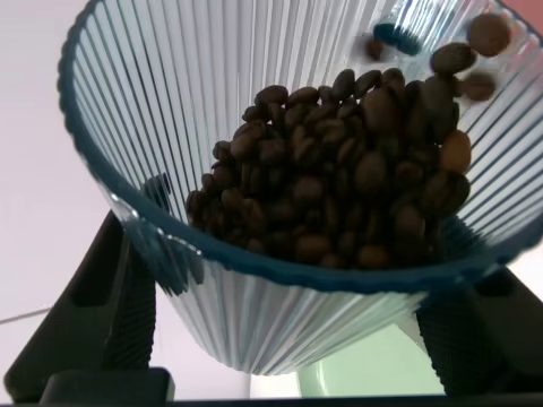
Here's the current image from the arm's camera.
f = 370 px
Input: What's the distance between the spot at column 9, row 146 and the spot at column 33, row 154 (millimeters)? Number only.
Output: 20
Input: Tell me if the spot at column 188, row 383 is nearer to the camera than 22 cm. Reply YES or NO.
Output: NO.
